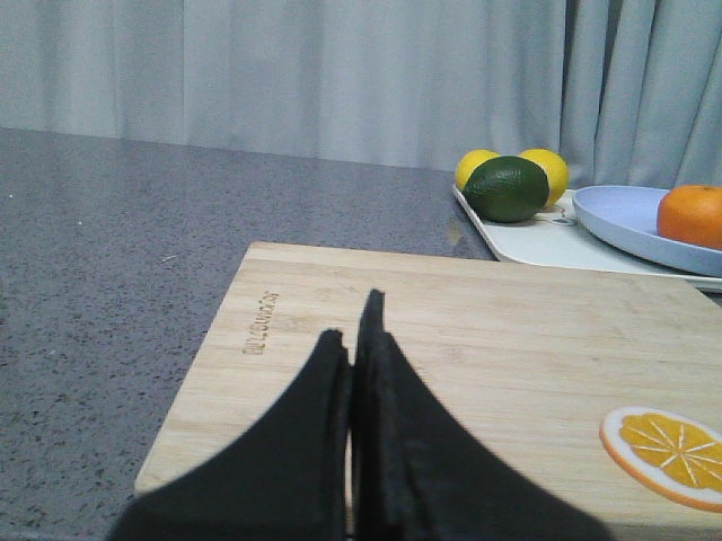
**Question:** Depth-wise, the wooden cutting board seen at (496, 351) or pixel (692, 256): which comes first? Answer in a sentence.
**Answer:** Of the wooden cutting board seen at (496, 351) and pixel (692, 256), the shallower in depth is the wooden cutting board seen at (496, 351).

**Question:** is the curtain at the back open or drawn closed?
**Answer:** drawn closed

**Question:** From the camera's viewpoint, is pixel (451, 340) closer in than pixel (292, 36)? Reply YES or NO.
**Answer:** YES

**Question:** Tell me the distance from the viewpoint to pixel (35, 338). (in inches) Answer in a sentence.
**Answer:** Relative to the camera, pixel (35, 338) sits at a depth of 11.5 inches.

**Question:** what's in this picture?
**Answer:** A dark gripper reaches over a light wooden board with a citrus slice design on a speckled grey surface, with yellow and dark green fruit-like items on a white tray or board and an orange item on a pale blue plate behind it, in front of a light curtain.

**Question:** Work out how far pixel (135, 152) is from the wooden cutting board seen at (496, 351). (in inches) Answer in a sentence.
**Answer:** The segment joining pixel (135, 152) and the wooden cutting board seen at (496, 351) has a length of 22.5 inches.

